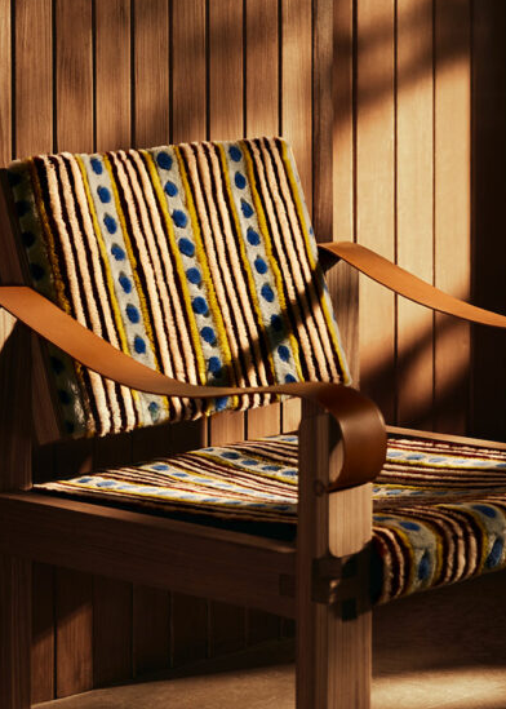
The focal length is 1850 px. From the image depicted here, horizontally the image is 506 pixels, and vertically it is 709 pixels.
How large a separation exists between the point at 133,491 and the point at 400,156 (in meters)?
1.37

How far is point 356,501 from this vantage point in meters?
2.24

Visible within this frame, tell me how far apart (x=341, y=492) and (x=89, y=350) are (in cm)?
44

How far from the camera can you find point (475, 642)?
3.22m

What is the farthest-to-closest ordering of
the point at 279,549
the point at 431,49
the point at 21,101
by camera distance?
the point at 431,49 > the point at 21,101 > the point at 279,549

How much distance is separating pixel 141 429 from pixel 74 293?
1.34ft

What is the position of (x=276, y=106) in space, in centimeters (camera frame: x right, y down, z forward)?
(4, -42, 314)

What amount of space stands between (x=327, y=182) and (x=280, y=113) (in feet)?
0.51

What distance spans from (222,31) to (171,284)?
523 mm

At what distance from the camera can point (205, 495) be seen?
2546 millimetres

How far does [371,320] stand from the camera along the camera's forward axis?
370 centimetres

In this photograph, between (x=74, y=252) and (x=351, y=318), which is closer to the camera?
(x=74, y=252)

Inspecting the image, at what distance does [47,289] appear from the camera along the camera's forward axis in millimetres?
2621

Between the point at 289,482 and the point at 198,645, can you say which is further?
the point at 198,645

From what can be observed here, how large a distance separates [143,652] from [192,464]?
0.45 meters

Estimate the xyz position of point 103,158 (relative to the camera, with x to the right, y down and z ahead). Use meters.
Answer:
(-0.22, -0.29, 2.72)

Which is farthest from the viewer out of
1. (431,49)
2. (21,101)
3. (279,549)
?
(431,49)

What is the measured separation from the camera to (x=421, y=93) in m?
3.75

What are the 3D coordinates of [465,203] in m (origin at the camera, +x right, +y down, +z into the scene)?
(0.45, -0.32, 3.87)

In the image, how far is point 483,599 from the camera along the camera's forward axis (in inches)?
138

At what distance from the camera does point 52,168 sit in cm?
263

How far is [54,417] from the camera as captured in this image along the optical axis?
263 centimetres

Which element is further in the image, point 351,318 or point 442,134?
point 442,134
